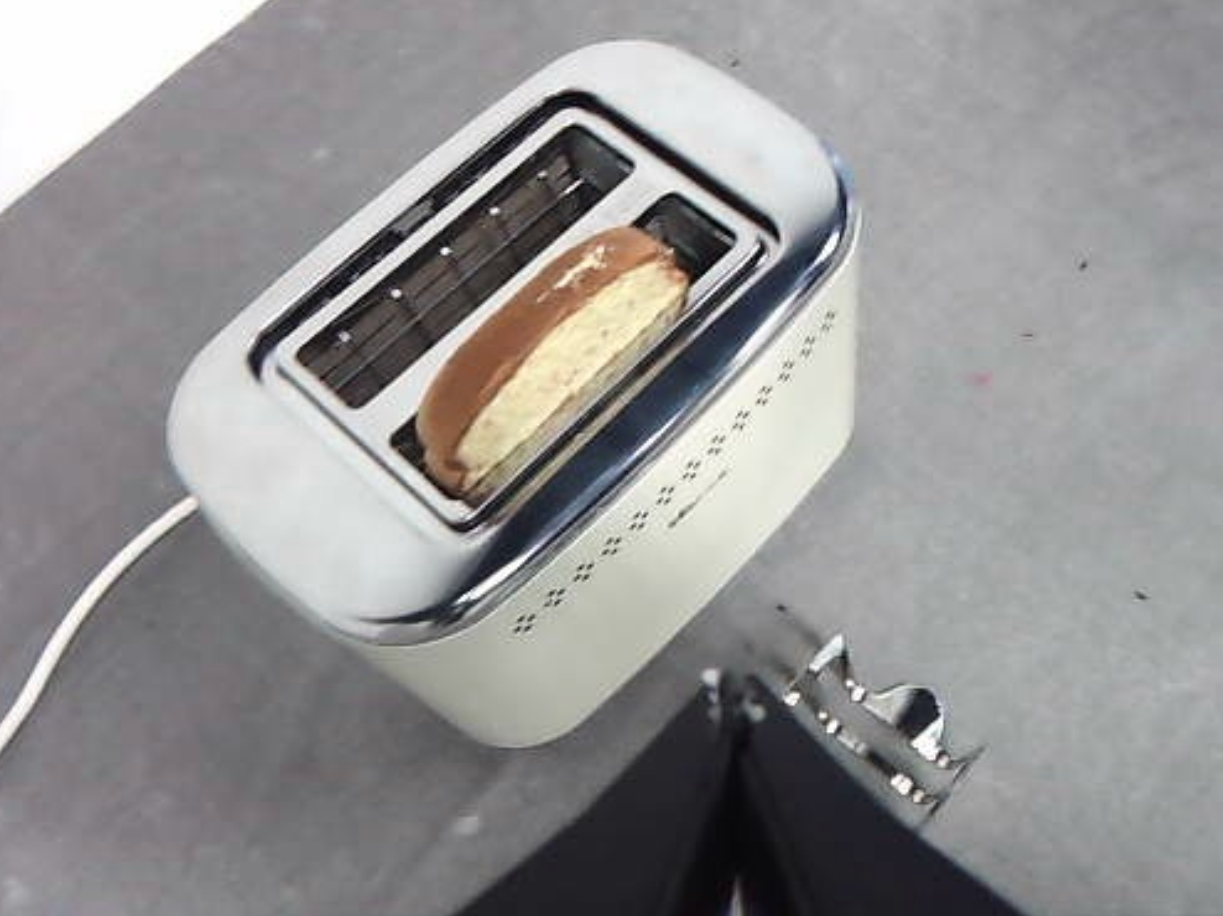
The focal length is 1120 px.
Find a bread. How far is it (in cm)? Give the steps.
Pixel: (558, 342)
Edge pixels: (426, 463), (664, 246)
Apparent size = √((664 − 426)² + (463 − 246)²) = 322 px
Real size ≈ 10.4 cm
Distance from the camera = focal length × real size ÷ apparent size = 1120 × 10.4 ÷ 322 = 36.2 cm
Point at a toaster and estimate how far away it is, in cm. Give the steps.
Pixel: (521, 602)
Edge pixels: (311, 617), (801, 127)
Apparent size = √((801 − 311)² + (617 − 127)²) = 693 px
Real size ≈ 24.8 cm
Distance from the camera = focal length × real size ÷ apparent size = 1120 × 24.8 ÷ 693 = 40.1 cm
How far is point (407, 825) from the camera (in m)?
0.509
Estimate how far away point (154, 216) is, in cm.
67.4
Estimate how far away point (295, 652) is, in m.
0.550
